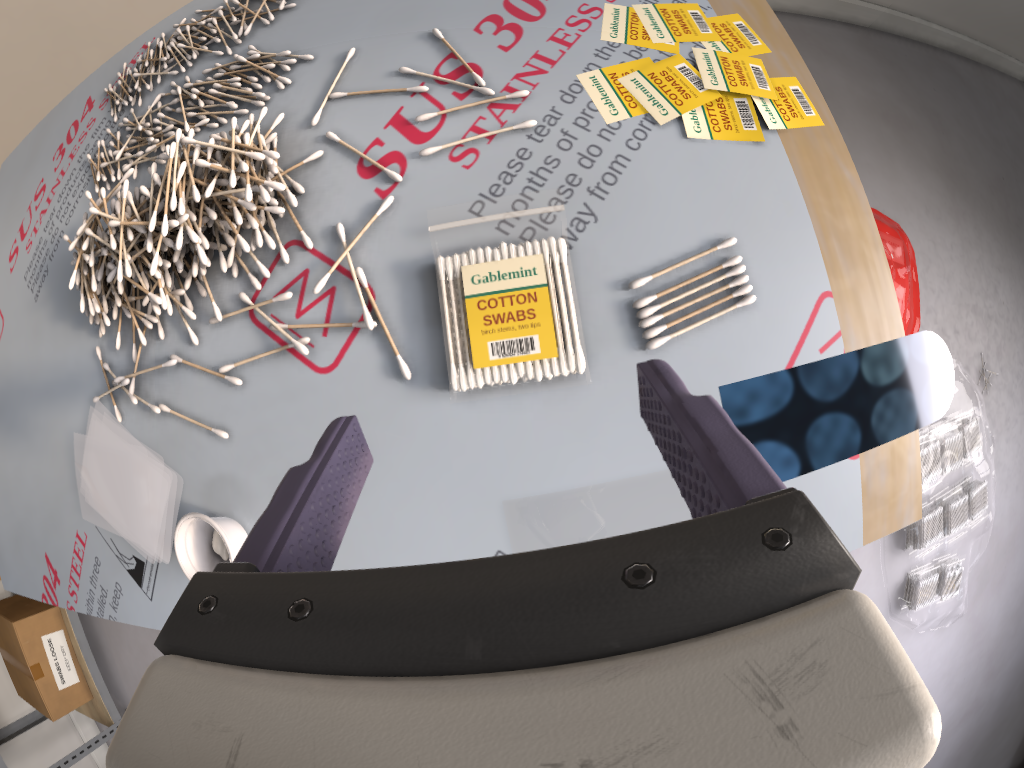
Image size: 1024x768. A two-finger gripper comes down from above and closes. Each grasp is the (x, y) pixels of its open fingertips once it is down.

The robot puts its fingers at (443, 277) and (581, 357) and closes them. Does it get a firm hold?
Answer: No

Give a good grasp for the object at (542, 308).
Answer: [[429, 325], [593, 300]]

